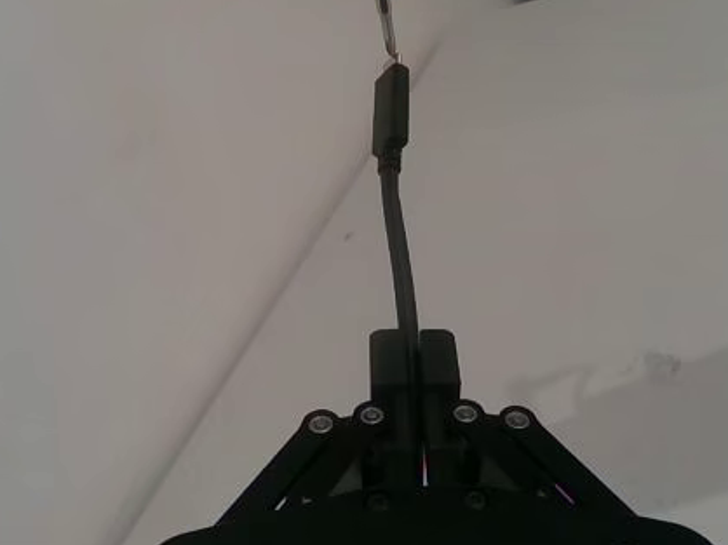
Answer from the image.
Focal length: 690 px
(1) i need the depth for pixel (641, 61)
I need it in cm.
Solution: around 55.4 cm
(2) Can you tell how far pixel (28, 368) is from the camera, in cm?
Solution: around 42.5 cm
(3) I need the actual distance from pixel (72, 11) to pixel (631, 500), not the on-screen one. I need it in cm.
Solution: around 42.4 cm
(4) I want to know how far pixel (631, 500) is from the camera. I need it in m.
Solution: around 0.291 m
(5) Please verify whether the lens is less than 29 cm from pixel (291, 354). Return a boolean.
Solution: false
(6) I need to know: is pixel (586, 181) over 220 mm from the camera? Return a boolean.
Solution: true
